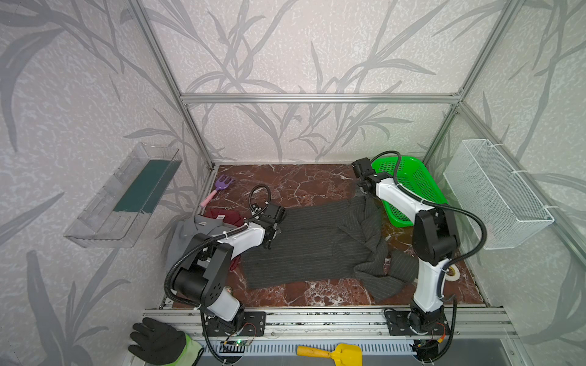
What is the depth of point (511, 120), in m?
0.762
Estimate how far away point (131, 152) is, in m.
0.724
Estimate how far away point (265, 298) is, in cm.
81.3
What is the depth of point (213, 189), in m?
1.119
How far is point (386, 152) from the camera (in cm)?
85.5
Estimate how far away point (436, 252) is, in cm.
53.1
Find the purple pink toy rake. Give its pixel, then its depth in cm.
(221, 184), 114.7 cm
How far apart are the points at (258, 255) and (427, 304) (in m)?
0.607
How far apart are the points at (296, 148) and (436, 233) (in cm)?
84.1
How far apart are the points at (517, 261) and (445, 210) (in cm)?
45.0
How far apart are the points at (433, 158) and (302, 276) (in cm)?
93.0
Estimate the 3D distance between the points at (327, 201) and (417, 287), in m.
0.543
